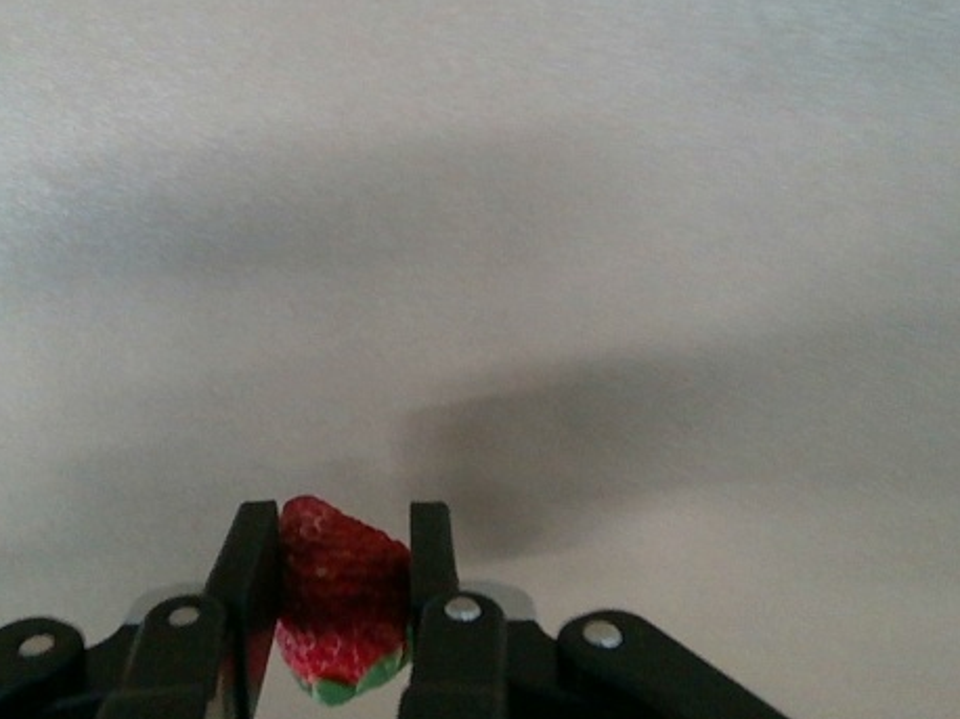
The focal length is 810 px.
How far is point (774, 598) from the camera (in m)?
0.185
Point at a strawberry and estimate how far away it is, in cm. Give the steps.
Location: (342, 623)
Edge pixels: (339, 703), (347, 517)
Size in the image = √((347 − 339)² + (703 − 517)²) = 186 px
True size ≈ 3.4 cm
Distance = focal length × true size ÷ size in the image = 810 × 3.4 ÷ 186 = 14.8 cm
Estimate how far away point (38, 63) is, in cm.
18.5
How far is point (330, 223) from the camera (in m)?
0.183
